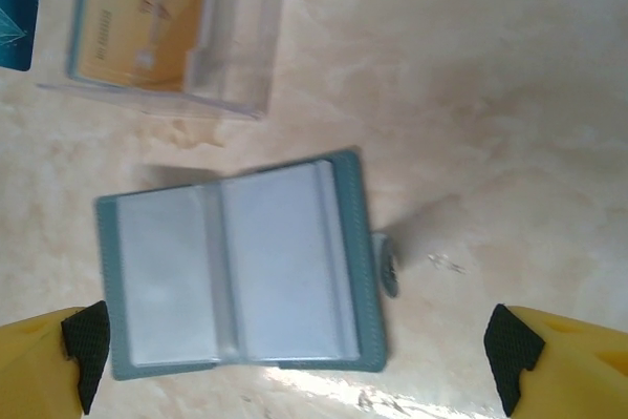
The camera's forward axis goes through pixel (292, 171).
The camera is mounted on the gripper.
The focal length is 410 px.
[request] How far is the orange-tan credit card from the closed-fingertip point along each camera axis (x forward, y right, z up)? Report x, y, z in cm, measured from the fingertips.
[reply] (12.1, -7.7, 11.7)
